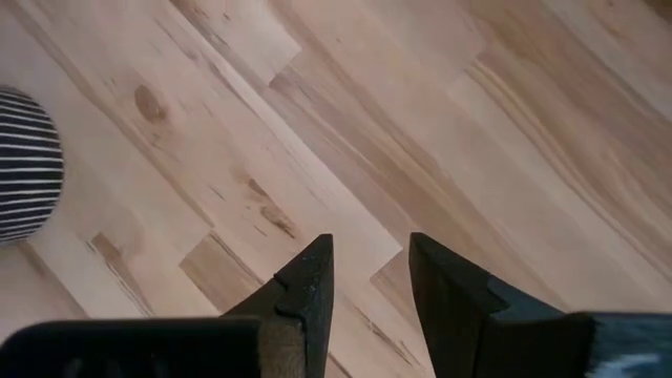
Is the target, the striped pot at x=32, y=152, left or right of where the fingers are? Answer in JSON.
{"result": "left"}
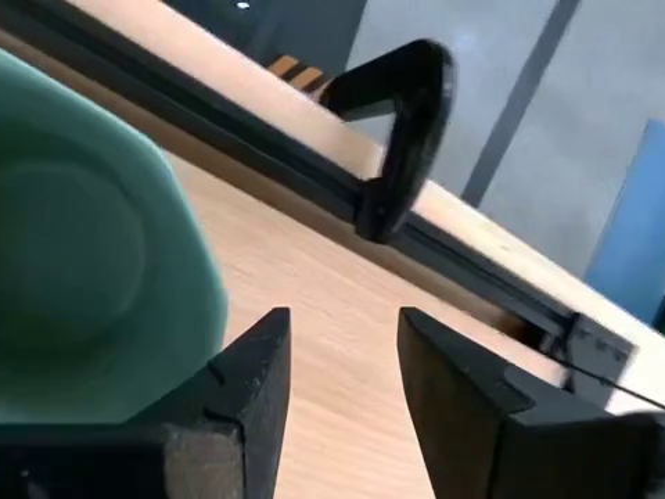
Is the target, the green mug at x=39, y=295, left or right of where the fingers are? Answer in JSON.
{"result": "left"}
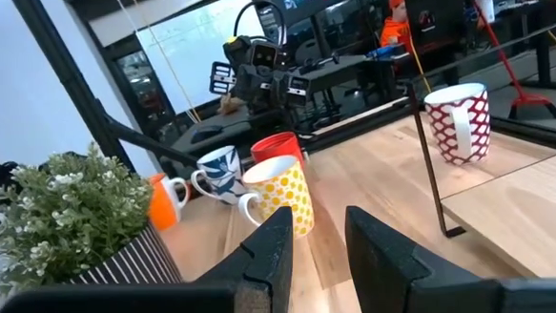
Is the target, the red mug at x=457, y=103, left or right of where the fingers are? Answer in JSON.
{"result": "right"}
